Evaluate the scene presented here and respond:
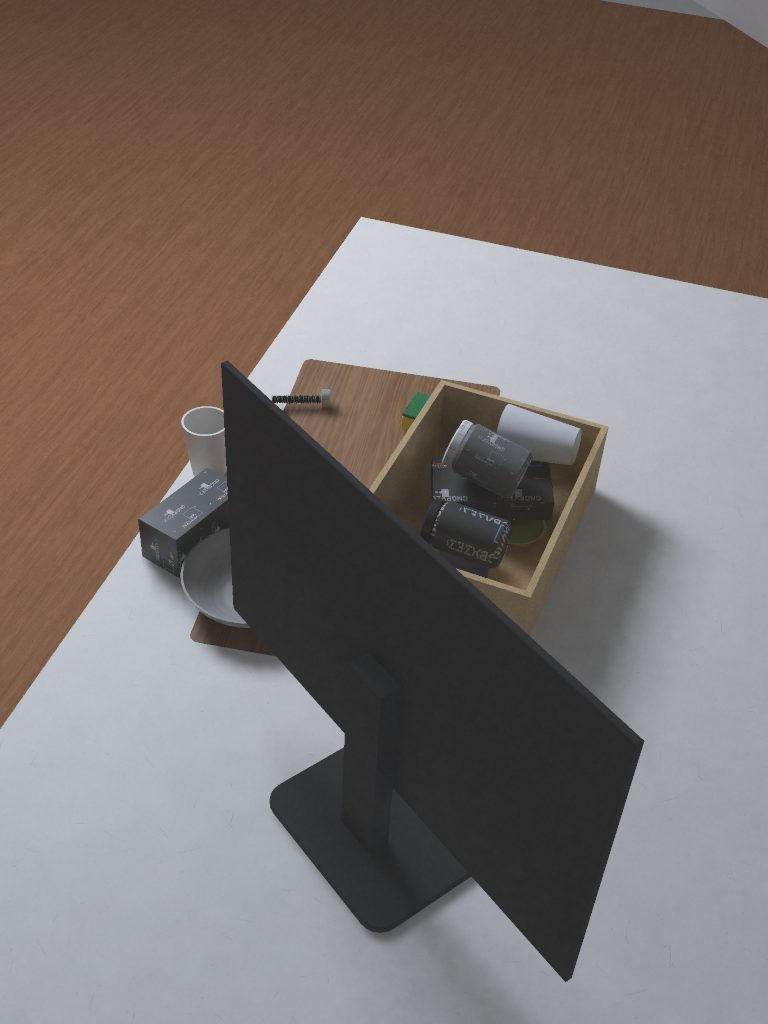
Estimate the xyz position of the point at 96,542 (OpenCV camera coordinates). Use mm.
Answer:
(-660, 70, 2807)

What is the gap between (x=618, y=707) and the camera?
1540 mm

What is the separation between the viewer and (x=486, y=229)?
397.7 centimetres

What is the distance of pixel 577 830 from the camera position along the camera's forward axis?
3.354 feet

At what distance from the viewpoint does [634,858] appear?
137.9 cm

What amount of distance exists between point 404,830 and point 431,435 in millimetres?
668

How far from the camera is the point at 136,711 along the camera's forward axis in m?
1.500

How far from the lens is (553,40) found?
522.3 centimetres

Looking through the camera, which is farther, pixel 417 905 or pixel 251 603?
pixel 251 603

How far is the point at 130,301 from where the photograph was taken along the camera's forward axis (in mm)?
3561

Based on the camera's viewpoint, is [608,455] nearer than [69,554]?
Yes

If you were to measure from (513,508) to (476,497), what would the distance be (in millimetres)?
55

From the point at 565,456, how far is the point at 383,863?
65.3cm

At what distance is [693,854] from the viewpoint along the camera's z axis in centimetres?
138.6

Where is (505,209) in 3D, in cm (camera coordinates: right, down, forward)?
(40.6, -101.0, 408.4)

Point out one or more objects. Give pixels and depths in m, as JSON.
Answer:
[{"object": "cup", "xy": [205, 439], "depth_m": 1.759}]

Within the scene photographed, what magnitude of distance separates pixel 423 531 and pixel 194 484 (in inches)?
13.13

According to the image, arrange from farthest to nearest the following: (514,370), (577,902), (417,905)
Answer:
(514,370)
(417,905)
(577,902)
